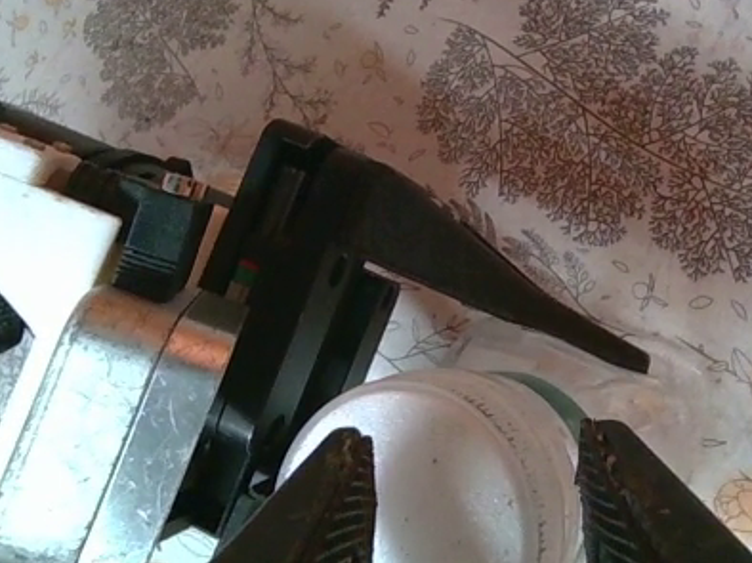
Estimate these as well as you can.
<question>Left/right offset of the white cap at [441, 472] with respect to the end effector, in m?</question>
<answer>left by 0.005 m</answer>
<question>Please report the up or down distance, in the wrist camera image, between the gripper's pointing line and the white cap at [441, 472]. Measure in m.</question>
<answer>down by 0.006 m</answer>
